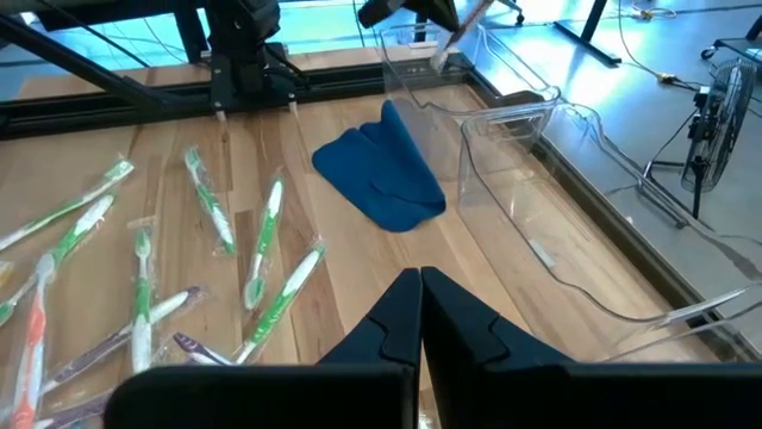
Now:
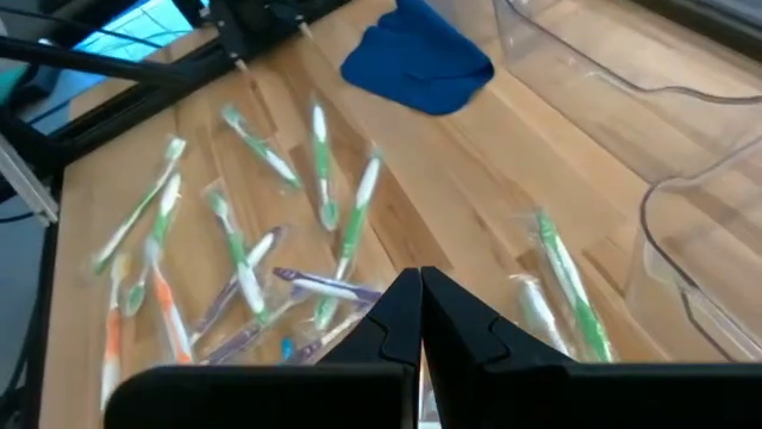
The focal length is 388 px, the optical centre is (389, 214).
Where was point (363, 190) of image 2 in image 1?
[295, 278]
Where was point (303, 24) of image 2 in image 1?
[293, 102]
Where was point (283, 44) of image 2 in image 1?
[268, 113]
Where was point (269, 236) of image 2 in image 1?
[183, 295]
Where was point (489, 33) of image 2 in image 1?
[451, 175]
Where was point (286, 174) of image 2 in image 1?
[225, 236]
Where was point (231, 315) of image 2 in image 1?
[104, 371]
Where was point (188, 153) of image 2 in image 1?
[132, 179]
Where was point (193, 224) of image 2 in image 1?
[105, 255]
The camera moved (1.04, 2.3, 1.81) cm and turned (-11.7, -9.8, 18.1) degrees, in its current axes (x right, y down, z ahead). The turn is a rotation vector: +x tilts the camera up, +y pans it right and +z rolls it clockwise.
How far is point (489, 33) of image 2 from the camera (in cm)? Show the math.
Same point in image 1: (451, 175)
Lens distortion: small
With the camera's turn undone = (451, 175) rotated by (11.7, 9.8, -18.1) degrees = (495, 59)
Disparity in y = 59 − 33 = 26 px
Pixels from centre = 59 − 214 = -155 px
Depth = (focal length × move down − pixels from centre × move ahead) ÷ disparity = (388 × 2.3 − (-155) × 1.81) ÷ 26 = (892.4 − (-280.55)) ÷ 26 = 1172.95 ÷ 26 = 45.1 cm
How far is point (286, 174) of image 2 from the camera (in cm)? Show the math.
Same point in image 1: (225, 236)
Lens distortion: small
With the camera's turn undone = (225, 236) rotated by (11.7, 9.8, -18.1) degrees = (300, 196)
Disparity in y = 196 − 174 = 22 px
Pixels from centre = 196 − 214 = -18 px
Depth = (focal length × move down − pixels from centre × move ahead) ÷ disparity = (388 × 2.3 − (-18) × 1.81) ÷ 22 = (892.4 − (-32.58)) ÷ 22 = 924.98 ÷ 22 = 42.0 cm
